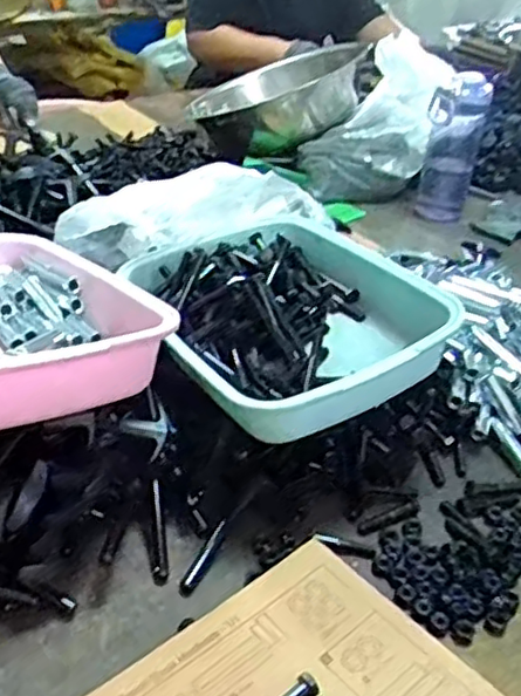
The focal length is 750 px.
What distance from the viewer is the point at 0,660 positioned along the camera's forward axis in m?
0.528

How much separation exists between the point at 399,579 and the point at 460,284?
15.79 inches

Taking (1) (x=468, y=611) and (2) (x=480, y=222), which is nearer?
(1) (x=468, y=611)

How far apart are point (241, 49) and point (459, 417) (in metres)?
1.584

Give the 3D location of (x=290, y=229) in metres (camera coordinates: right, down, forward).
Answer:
(0.033, -0.131, 0.845)

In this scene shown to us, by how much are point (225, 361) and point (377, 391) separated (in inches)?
5.63

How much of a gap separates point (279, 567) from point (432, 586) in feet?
0.414

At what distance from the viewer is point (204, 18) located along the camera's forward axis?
2.125 metres

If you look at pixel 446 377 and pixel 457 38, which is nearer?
pixel 446 377

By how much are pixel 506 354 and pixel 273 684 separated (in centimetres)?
46.8

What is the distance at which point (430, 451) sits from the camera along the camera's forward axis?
2.484 feet

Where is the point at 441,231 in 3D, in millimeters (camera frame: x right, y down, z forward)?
(288, -184, 1225)

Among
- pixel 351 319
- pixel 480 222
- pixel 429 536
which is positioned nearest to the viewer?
pixel 429 536

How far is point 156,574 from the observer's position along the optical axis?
60.3 centimetres

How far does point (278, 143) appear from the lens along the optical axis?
1.328 meters

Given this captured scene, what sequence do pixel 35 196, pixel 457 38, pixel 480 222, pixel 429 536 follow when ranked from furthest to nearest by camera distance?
1. pixel 457 38
2. pixel 480 222
3. pixel 35 196
4. pixel 429 536

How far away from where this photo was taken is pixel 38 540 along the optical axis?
1.843 feet

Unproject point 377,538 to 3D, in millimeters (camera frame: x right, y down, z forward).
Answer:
(103, 168, 665)

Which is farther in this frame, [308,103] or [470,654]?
[308,103]

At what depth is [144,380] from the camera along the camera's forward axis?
22.02 inches

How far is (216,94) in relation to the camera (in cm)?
153.4

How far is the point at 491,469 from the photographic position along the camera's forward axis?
763 millimetres

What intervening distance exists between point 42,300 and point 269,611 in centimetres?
33.9
